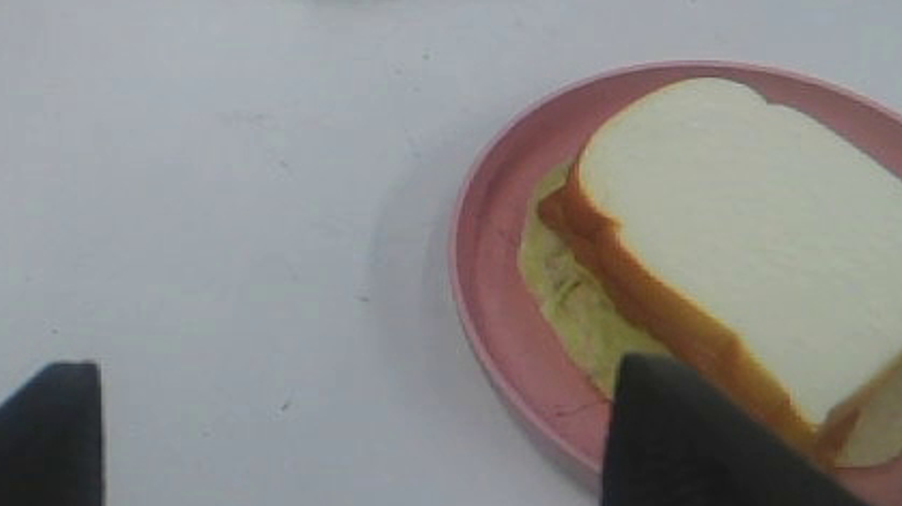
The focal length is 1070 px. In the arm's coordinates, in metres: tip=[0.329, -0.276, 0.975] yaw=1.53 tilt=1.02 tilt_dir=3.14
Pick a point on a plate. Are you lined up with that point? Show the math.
Plate: pixel (494, 296)
Where the gripper would land if it went straight down: below the picture
Gap right in the picture ≈ 0.047 m
Gap up in the picture ≈ 0.161 m
Picture right, in the arm's axes = (cos(yaw), sin(yaw)) = (cos(1.53), sin(1.53)) = (0.041, 0.999)
Picture up, in the arm's axes = (-sin(yaw), cos(yaw)) = (-0.999, 0.041)
Move = gap right × picture right + gap up × picture up = 0.047 × (0.041, 0.999) + 0.161 × (-0.999, 0.041) = (-0.159, 0.054) m
New position = tip + move = (0.329, -0.276) + (-0.159, 0.054) = (0.170, -0.222) m
Length of the move = √((-0.159)² + 0.054²) = 0.168 m
Lined up (within 0.02 m)? 0.168 ≥ 0.02, so no
